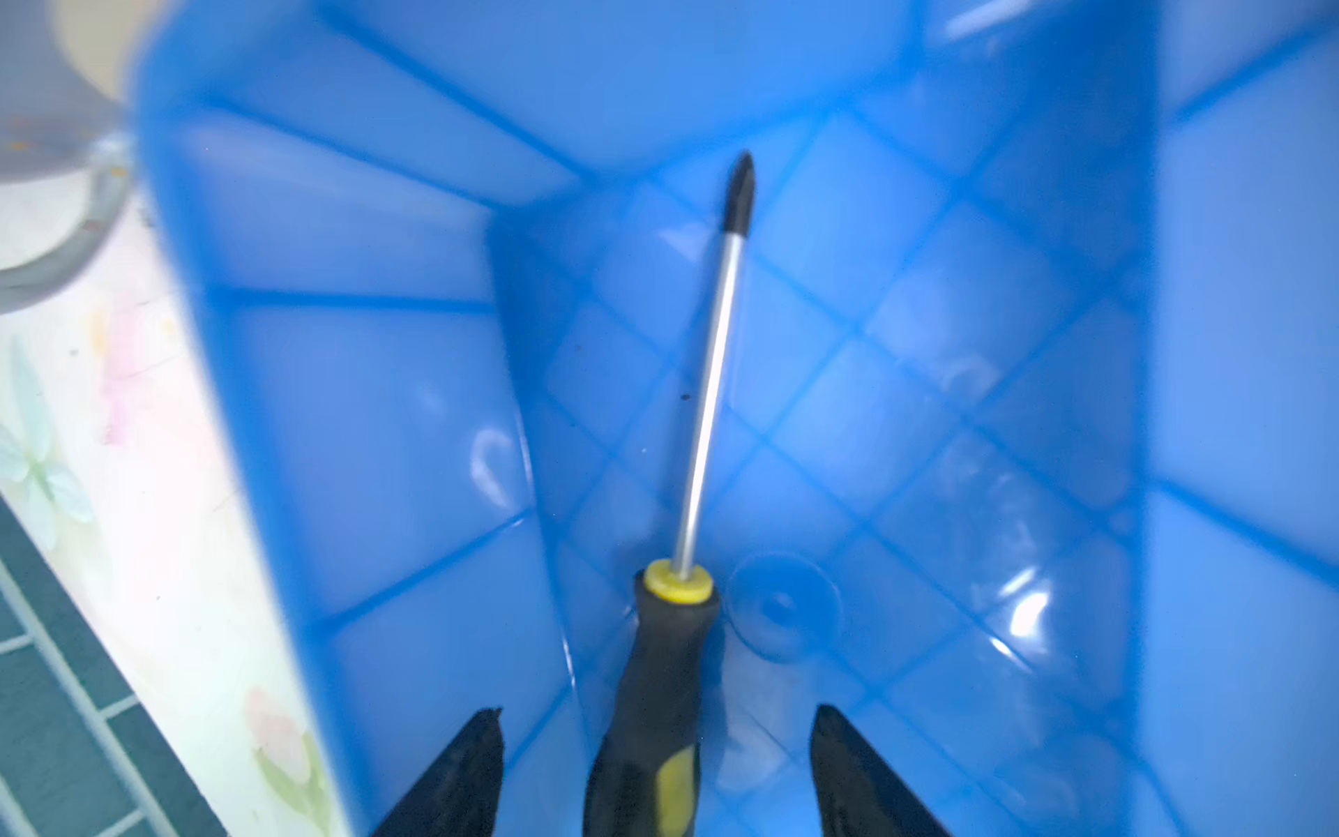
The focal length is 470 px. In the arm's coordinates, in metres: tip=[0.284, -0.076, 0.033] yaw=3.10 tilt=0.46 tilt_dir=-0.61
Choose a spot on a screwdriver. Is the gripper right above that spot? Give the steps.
Screwdriver: pixel (644, 782)
Where the gripper would land: (664, 693)
Offset right in the image ≈ -0.001 m
Offset up in the image ≈ -0.014 m
Image right, in the arm's axes = (cos(yaw), sin(yaw)) = (cos(3.10), sin(3.10)) = (-0.999, 0.042)
Image up, in the arm's axes = (-sin(yaw), cos(yaw)) = (-0.042, -0.999)
Move = offset right * image right + offset up * image up = -0.001 * (-0.999, 0.042) + (-0.014) * (-0.042, -0.999) = (0.002, 0.014) m
Goal = tip + move = (0.284, -0.076) + (0.002, 0.014) = (0.286, -0.062) m
Length of the move = sqrt(0.002^2 + 0.014^2) = 0.014 m
Lined up (within 0.02 m)? 0.014 < 0.02, so yes
